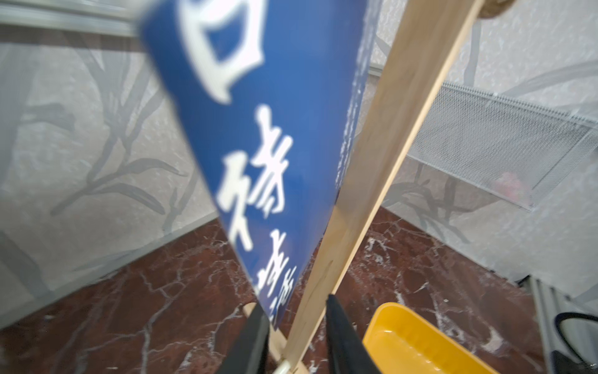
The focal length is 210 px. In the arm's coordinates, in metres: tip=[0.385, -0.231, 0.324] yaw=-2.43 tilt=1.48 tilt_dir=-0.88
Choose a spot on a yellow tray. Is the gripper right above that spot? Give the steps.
Yellow tray: pixel (405, 344)
Where the gripper would land: (297, 304)
Error right in the image ≈ 0.247 m
Error up in the image ≈ 0.124 m, after correcting for the viewing angle (in raw pixels, the point is below the landing spot)
Image right, in the arm's axes = (cos(yaw), sin(yaw)) = (cos(-2.43), sin(-2.43)) = (-0.757, -0.653)
Image up, in the arm's axes = (-sin(yaw), cos(yaw)) = (0.653, -0.757)
Move = error right × image right + error up × image up = 0.247 × (-0.757, -0.653) + 0.124 × (0.653, -0.757) = (-0.106, -0.255) m
Goal = tip + move = (0.385, -0.231) + (-0.106, -0.255) = (0.279, -0.486) m
Length of the move = √((-0.106)² + (-0.255)²) = 0.276 m
Lined up (within 0.02 m)? 0.276 ≥ 0.02, so no
